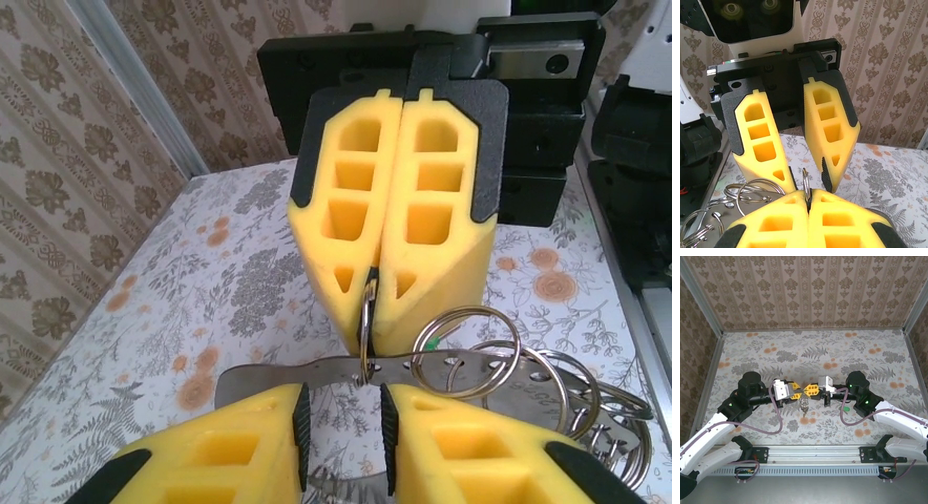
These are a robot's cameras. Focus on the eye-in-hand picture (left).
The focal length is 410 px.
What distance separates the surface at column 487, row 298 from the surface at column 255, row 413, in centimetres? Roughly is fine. 39
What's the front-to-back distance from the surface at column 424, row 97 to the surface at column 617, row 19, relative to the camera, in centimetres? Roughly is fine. 46
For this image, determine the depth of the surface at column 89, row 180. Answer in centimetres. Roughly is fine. 70
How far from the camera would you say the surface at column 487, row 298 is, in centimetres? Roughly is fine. 43
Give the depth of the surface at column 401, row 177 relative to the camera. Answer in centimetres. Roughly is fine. 10
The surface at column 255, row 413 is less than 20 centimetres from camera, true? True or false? True.
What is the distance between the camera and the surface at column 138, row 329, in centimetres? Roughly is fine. 57
